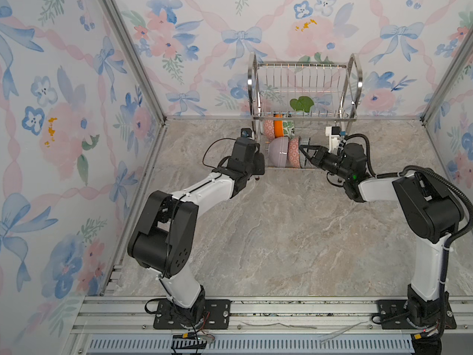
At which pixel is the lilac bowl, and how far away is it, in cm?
(278, 149), 94.2 cm
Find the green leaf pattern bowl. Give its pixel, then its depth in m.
(289, 127), 1.117 m
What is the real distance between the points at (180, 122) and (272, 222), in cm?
62.4
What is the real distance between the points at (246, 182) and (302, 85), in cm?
58.0
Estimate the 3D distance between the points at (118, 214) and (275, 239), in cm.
54.8
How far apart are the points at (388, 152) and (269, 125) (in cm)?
49.9
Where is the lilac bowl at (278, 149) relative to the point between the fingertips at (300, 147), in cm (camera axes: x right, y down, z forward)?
-7.3, 0.6, 0.1
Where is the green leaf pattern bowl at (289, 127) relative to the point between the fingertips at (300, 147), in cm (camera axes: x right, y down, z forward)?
-2.9, -7.9, 17.6
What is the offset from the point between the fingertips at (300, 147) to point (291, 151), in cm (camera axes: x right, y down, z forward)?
-2.9, 1.5, 0.3
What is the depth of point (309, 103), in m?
0.889
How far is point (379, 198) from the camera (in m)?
0.705
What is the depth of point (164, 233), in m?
0.501
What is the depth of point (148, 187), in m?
1.028
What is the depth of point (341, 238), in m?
0.894
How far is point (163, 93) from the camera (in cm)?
116.3
